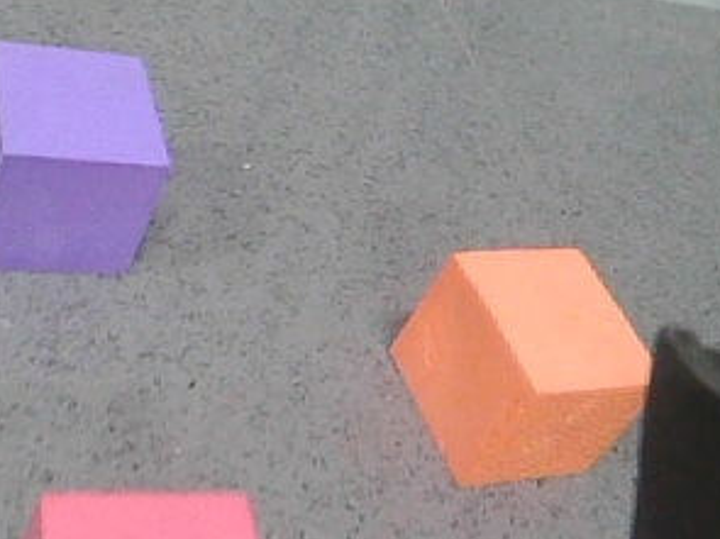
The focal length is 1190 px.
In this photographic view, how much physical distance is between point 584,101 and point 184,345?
32.2cm

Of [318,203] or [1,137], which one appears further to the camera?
[318,203]

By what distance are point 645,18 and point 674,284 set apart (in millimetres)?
247

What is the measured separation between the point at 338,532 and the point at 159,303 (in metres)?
0.106

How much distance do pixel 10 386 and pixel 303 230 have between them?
156mm

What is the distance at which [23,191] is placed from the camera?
1.311 feet

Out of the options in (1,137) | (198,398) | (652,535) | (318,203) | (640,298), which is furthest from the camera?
(640,298)

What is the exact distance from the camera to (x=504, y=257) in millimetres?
452

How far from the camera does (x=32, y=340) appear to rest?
0.414 m

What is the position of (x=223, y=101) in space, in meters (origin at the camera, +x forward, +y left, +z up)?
(0.547, 0.063, 0.078)

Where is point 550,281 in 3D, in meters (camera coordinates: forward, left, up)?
(0.453, -0.069, -0.004)

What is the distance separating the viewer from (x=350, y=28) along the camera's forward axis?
63.2 cm

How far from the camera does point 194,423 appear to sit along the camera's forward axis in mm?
420

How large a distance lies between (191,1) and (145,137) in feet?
0.639

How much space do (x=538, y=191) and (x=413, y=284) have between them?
11.4 centimetres

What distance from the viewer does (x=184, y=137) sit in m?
0.519

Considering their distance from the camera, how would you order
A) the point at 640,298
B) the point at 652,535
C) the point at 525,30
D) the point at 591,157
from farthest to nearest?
1. the point at 525,30
2. the point at 591,157
3. the point at 640,298
4. the point at 652,535

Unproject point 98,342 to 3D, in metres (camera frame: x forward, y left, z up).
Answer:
(0.426, 0.093, -0.027)

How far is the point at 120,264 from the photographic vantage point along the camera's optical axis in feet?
1.464

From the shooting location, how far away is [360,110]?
58.5 centimetres

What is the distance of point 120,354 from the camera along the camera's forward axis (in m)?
0.426

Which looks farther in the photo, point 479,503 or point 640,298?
point 640,298
